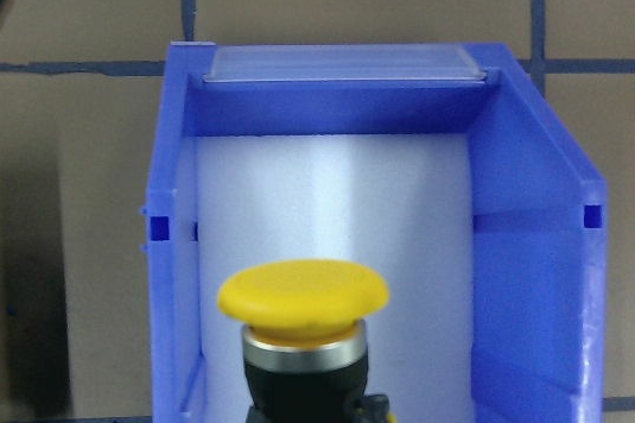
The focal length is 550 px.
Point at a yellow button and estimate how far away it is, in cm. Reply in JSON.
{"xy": [292, 300], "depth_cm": 12.9}
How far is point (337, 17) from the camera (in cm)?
37.1
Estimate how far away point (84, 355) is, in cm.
37.3
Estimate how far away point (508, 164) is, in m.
0.306
